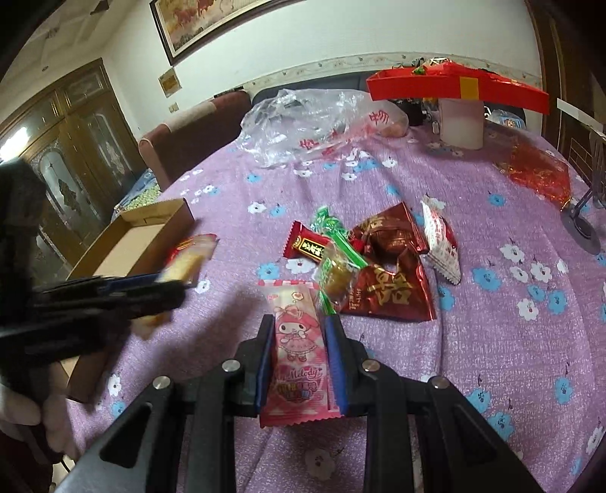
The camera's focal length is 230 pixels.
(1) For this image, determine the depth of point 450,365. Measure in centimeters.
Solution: 11.2
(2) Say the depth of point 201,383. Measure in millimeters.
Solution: 67
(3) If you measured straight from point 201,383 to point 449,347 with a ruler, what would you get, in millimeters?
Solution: 140
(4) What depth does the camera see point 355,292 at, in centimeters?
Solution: 14.6
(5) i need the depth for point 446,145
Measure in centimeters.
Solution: 29.5
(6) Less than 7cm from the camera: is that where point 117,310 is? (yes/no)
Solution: no
